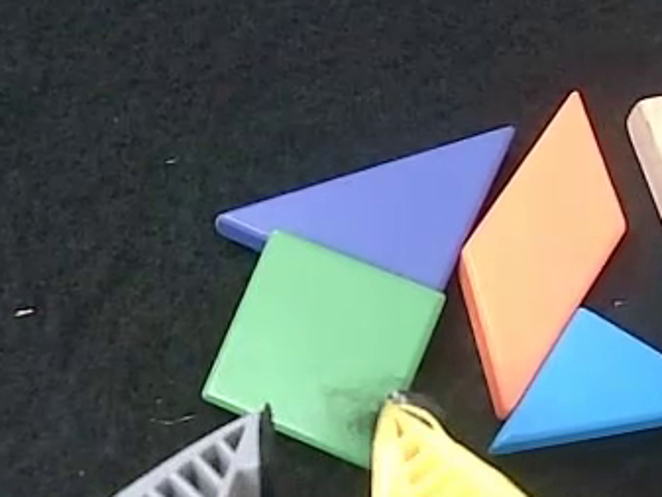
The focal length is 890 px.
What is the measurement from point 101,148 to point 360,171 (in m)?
0.055

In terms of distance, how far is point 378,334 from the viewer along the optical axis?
0.159 m

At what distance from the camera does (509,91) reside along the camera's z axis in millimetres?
199

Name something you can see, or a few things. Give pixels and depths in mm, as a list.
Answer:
- purple triangle [386,199]: 178 mm
- orange parallelogram [543,248]: 174 mm

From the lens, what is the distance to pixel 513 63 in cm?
20.3

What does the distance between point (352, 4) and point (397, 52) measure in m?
0.017

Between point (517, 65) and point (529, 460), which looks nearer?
point (529, 460)

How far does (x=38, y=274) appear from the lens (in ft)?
0.580

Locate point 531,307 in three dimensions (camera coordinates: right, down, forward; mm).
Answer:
(38, 11, 168)

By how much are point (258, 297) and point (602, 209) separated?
0.234 feet

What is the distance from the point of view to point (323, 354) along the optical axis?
0.520ft

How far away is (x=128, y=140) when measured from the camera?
0.626 feet

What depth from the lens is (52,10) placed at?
206 mm

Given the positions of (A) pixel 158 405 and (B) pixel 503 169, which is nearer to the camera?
(A) pixel 158 405

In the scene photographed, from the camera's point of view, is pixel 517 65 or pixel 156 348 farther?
pixel 517 65

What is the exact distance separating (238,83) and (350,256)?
0.057 metres

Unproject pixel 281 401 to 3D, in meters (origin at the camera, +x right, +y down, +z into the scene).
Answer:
(-0.009, 0.027, 0.157)

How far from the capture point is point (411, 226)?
0.576 feet
